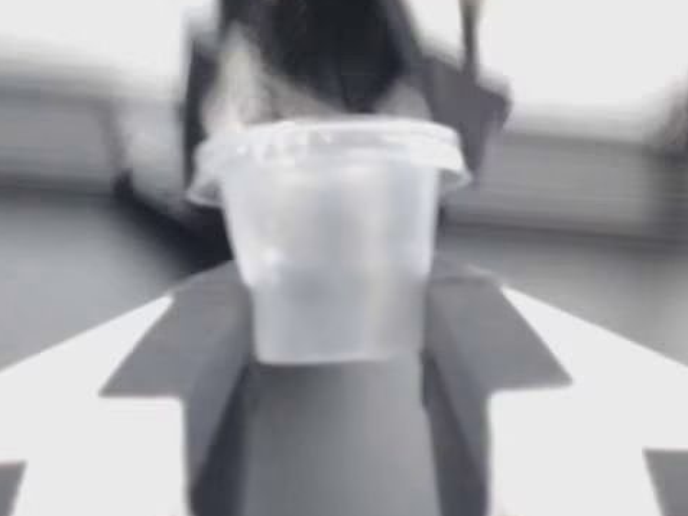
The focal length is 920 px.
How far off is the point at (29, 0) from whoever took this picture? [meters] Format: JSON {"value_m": 0.81}
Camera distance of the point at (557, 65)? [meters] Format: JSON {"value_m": 0.80}
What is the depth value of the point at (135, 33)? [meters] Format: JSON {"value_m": 0.83}
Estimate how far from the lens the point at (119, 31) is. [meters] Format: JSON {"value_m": 0.83}
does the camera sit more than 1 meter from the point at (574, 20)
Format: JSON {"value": false}
